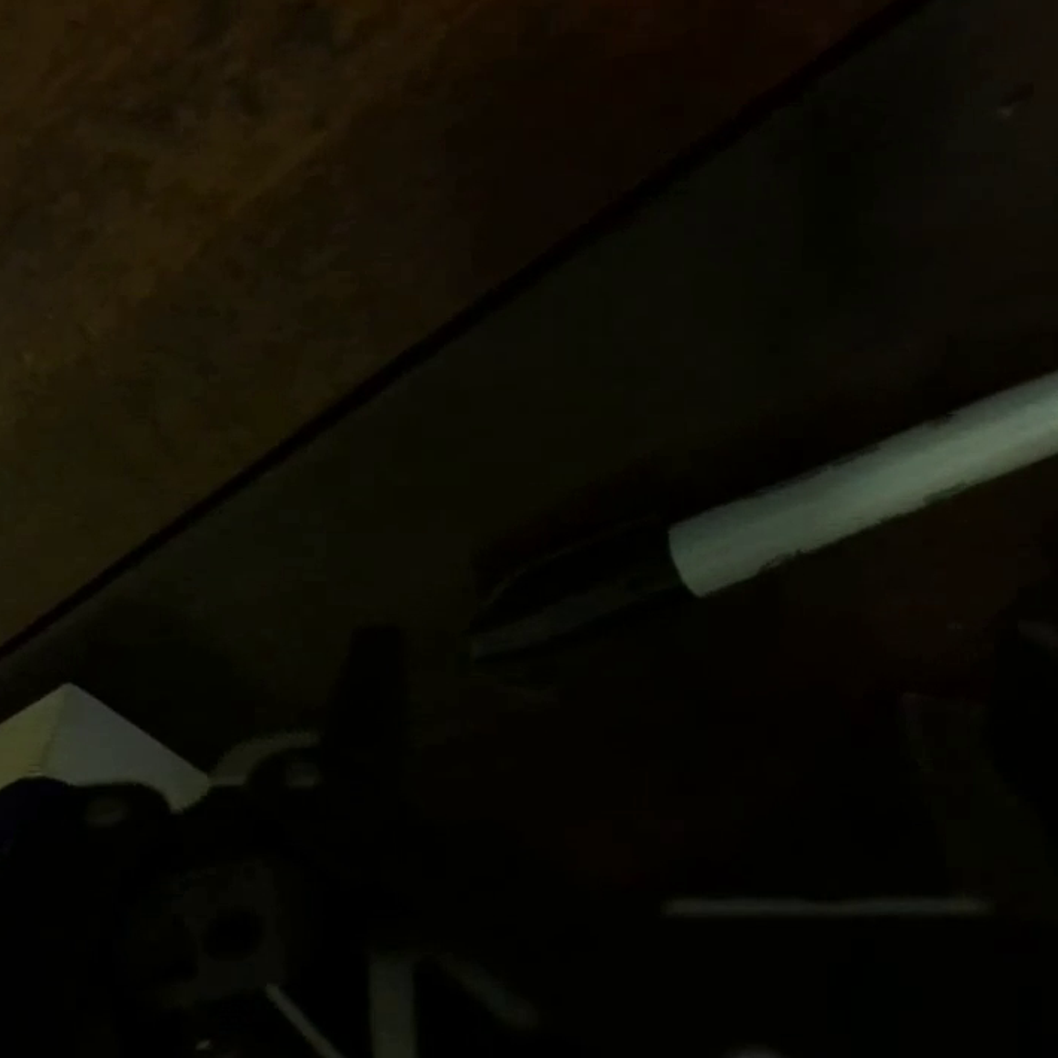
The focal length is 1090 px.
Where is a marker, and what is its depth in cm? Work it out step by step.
Position in the image: (838, 504)
Opposite edges: (791, 479), (817, 550)
Size in pixels = √((817 - 791)² + (550 - 479)²) = 76 px
Physical size ≈ 1.5 cm
Depth = focal length · physical size / size in pixels = 1090 · 1.5 / 76 = 21.5 cm
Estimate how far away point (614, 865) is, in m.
0.32
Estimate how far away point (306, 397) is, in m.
0.22
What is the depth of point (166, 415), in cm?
22.4
